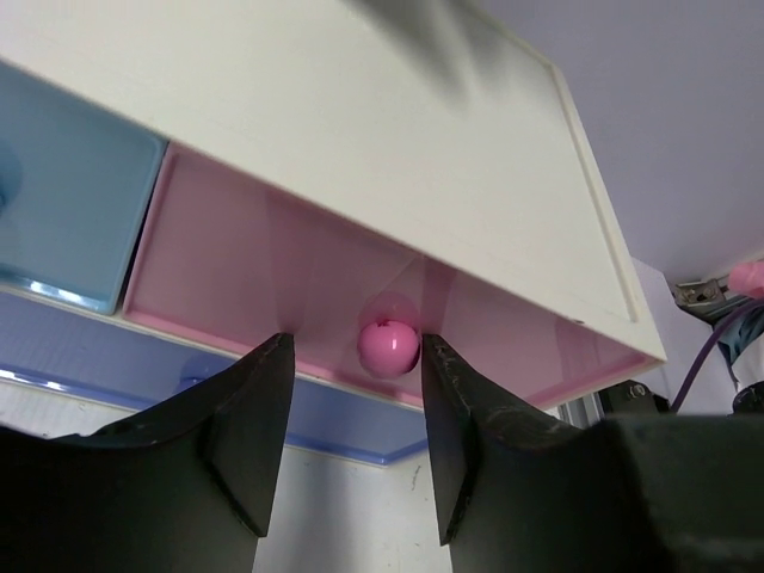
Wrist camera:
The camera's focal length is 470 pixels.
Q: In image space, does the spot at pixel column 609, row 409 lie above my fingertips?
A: No.
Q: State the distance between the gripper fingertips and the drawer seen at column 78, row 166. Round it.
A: 9 cm.
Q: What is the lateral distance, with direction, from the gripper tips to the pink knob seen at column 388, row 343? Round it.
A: Right: 1 cm.
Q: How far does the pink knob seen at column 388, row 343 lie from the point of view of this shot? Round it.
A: 14 cm.
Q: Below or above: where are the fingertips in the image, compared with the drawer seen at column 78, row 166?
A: Below.
